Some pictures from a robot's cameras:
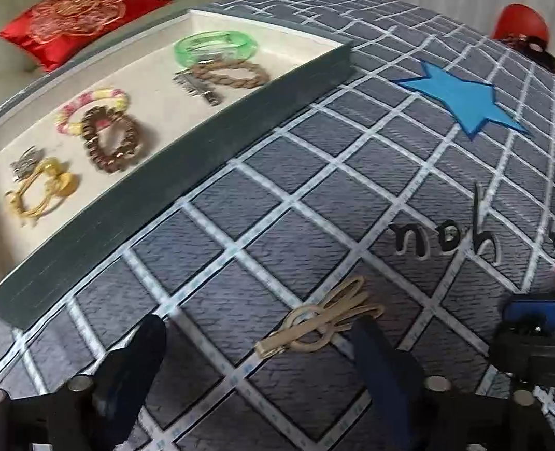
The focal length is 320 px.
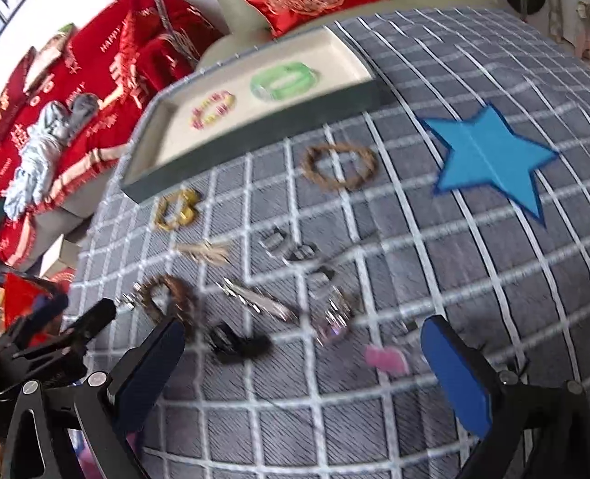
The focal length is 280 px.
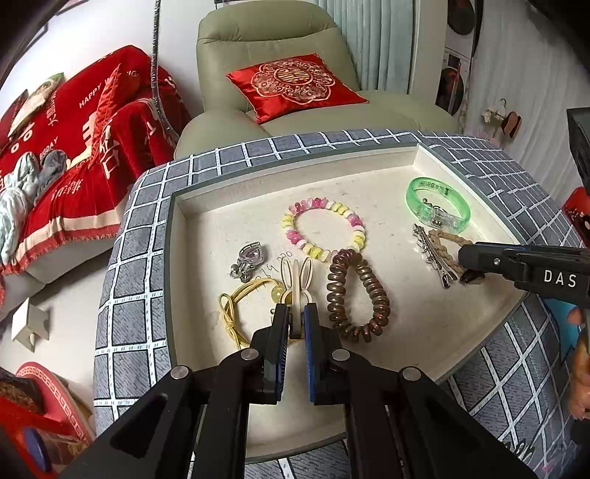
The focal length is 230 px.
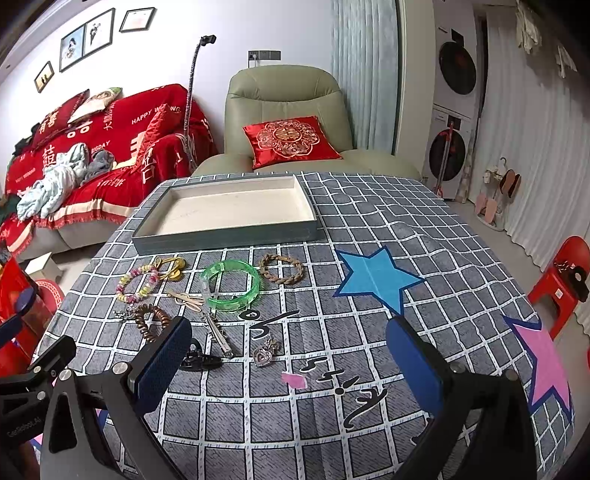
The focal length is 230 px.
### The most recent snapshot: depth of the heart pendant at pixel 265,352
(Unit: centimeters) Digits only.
19.8

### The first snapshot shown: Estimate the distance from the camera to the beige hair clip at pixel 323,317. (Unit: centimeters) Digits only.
12.4

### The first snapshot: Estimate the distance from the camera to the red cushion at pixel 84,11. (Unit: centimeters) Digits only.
60.6

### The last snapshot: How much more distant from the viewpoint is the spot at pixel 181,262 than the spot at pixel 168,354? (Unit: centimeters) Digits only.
21.5

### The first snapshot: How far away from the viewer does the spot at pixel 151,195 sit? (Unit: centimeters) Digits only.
14.8

